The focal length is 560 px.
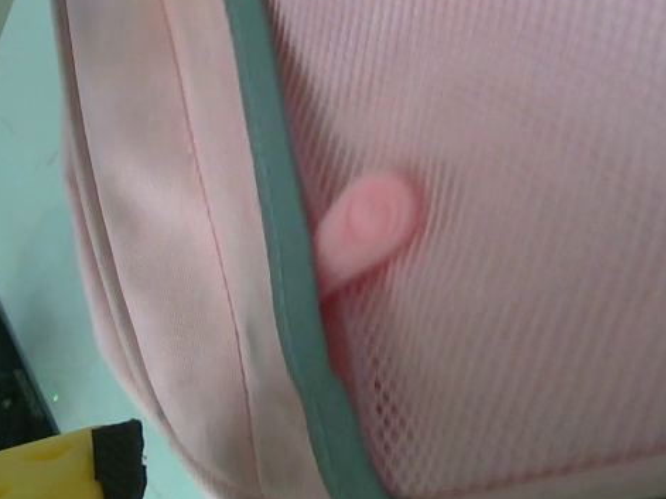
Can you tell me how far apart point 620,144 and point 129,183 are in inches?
4.13

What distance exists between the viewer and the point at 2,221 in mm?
448

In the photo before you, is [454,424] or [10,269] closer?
[454,424]

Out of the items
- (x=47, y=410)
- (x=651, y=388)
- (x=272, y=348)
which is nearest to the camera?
(x=651, y=388)

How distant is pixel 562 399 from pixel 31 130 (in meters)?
0.451

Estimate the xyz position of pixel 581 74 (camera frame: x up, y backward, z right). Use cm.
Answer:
(2.6, -7.8, 3.6)

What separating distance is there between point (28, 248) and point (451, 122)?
1.324 ft

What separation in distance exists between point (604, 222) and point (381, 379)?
42mm

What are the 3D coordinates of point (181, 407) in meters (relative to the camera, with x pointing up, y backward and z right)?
(-0.032, -0.114, -0.030)

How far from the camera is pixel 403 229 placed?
0.294ft

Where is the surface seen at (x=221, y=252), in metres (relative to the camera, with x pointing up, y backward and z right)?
(-0.001, -0.111, -0.022)

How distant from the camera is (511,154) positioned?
0.083m

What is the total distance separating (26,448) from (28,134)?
1.343ft

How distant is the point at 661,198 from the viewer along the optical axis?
7.1cm

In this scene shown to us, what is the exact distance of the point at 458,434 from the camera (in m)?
0.081

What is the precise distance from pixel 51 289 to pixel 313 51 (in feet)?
1.128

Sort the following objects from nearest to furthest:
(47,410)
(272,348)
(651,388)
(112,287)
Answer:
(651,388) → (272,348) → (112,287) → (47,410)

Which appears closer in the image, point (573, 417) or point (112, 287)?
point (573, 417)

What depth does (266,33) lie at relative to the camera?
0.113m

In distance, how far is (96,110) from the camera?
143 mm

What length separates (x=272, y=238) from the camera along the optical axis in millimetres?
100

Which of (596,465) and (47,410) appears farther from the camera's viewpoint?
(47,410)

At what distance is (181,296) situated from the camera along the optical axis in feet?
0.388
